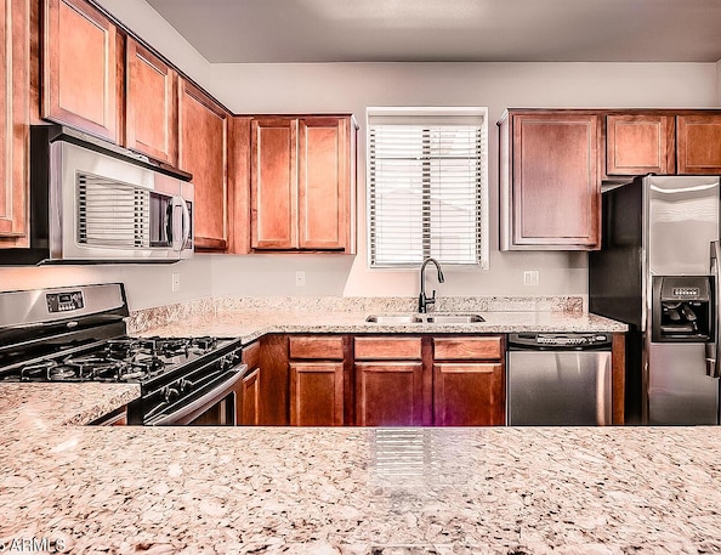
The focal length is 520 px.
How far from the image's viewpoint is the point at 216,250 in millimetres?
3178

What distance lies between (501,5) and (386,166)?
4.27 feet

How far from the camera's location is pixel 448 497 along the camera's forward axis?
74 cm

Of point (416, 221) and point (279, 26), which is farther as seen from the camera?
point (416, 221)

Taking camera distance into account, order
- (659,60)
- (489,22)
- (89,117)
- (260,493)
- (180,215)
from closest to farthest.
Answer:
(260,493) → (89,117) → (180,215) → (489,22) → (659,60)

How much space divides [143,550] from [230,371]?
1.78m

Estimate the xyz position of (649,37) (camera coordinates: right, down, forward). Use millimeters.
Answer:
(1812, -1505, 3279)

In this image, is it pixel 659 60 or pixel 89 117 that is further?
pixel 659 60

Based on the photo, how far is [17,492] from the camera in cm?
76

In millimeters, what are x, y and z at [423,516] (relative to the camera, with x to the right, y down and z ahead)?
(81, 310, 680)

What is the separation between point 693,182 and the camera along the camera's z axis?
2.81 m

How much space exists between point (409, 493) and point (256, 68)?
3.62 m

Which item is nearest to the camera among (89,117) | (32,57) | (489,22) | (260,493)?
(260,493)

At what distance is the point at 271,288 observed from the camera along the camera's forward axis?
3788mm

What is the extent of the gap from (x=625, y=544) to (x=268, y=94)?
145 inches

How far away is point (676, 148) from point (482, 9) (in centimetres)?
153

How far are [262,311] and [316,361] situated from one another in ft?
2.84

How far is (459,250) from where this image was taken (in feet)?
12.5

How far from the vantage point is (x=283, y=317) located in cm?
346

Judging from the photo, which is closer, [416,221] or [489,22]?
[489,22]

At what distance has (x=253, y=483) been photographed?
0.78 m

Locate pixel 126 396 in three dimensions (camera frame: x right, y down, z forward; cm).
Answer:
(-67, 34, 149)

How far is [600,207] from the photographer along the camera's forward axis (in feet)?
10.8
